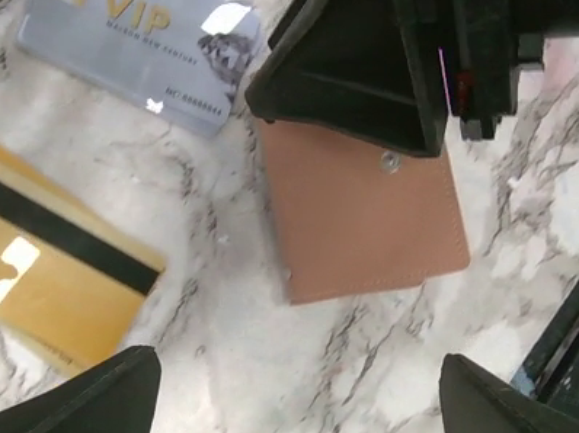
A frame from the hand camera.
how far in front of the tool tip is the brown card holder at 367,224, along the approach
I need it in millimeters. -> 110
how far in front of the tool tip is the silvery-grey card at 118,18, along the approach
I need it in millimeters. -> 158
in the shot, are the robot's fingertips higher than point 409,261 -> No.
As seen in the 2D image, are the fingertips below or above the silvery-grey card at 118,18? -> Below.
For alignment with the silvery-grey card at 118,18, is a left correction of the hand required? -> Yes.
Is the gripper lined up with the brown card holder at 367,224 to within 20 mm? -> No.
